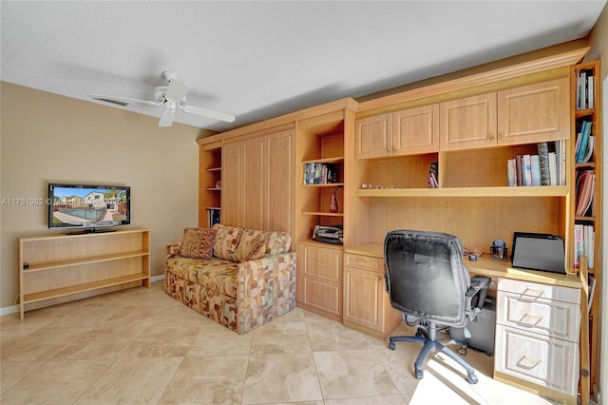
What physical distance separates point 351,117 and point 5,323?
4.14 metres

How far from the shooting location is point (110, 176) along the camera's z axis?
3.58 metres

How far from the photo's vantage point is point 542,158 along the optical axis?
191 centimetres

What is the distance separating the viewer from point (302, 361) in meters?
2.10

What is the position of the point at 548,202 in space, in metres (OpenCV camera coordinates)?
(1.99, 0.00, 2.13)

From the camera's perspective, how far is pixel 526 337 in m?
1.78

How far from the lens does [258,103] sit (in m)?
3.42

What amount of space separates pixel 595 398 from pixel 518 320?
62cm

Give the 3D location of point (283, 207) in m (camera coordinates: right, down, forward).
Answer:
(-0.26, 0.07, 3.29)

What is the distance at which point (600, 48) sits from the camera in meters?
1.74

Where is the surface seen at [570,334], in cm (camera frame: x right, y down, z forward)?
(168, 83, 165)

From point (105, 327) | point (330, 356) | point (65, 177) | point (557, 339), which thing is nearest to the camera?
point (557, 339)

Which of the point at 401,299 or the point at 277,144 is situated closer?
the point at 401,299

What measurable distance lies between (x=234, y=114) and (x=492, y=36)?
3.11 meters

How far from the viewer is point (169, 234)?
420 centimetres

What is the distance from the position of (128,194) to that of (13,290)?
154 centimetres

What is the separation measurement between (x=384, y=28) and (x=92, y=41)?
7.40ft

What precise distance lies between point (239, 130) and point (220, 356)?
9.29ft

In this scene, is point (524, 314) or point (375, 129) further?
point (375, 129)

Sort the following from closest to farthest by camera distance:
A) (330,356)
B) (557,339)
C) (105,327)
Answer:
(557,339) < (330,356) < (105,327)

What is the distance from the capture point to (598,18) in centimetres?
179

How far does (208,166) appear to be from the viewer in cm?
465

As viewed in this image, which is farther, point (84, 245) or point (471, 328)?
point (84, 245)
